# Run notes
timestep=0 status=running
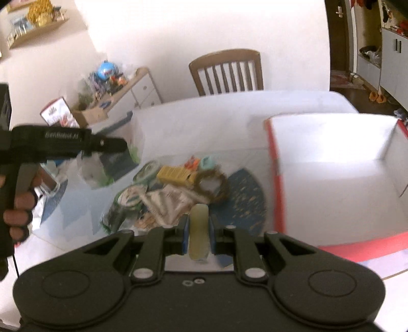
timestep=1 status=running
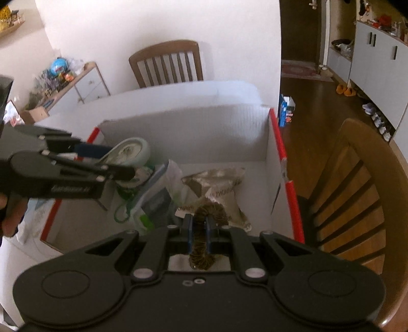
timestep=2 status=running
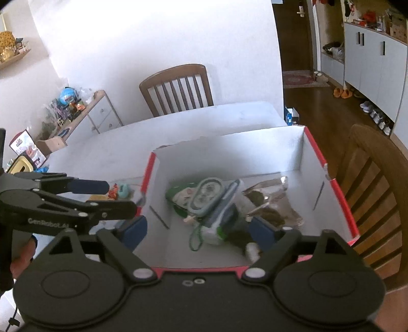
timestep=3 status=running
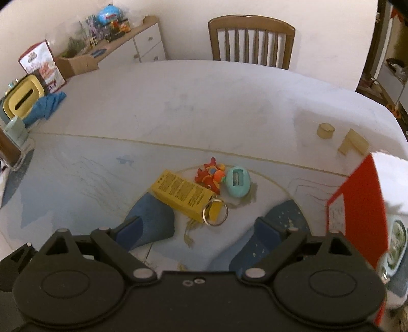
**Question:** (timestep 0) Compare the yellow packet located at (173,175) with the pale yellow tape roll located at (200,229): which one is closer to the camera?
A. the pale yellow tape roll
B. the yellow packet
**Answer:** A. the pale yellow tape roll

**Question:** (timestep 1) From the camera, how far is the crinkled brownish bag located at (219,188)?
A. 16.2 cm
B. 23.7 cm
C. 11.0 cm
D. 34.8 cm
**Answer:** B. 23.7 cm

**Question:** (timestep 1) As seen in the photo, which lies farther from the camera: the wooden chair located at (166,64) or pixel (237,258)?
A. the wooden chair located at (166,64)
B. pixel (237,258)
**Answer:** A. the wooden chair located at (166,64)

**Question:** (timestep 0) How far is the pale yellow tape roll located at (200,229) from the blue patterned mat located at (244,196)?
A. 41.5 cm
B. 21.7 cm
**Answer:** B. 21.7 cm

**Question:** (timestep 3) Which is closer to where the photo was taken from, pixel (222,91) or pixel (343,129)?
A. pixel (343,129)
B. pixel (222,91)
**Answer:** A. pixel (343,129)

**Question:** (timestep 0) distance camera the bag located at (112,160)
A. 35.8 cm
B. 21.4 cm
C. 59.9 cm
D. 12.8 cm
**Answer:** B. 21.4 cm

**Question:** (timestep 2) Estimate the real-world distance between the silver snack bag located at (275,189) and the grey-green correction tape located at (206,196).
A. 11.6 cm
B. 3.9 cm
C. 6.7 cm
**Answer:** A. 11.6 cm

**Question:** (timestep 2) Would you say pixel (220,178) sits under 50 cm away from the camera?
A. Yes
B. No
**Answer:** A. Yes

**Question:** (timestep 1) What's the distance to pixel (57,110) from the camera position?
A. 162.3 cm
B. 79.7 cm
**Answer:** B. 79.7 cm

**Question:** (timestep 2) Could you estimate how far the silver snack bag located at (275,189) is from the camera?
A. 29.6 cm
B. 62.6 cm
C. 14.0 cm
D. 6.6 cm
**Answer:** A. 29.6 cm

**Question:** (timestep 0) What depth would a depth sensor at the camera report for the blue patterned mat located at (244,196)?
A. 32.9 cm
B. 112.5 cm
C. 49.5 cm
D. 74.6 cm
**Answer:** A. 32.9 cm

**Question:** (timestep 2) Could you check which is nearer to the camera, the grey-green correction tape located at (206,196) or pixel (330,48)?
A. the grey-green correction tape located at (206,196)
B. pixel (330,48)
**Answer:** A. the grey-green correction tape located at (206,196)

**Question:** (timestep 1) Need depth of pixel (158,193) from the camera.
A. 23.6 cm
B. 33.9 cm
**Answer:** A. 23.6 cm

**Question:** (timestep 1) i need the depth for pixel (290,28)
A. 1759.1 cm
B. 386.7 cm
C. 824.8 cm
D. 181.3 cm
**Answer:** D. 181.3 cm

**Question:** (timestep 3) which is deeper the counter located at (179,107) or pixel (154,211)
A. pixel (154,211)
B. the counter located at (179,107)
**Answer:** B. the counter located at (179,107)

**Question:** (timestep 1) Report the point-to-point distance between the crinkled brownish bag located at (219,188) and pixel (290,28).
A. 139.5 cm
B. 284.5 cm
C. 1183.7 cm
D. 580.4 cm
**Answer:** B. 284.5 cm

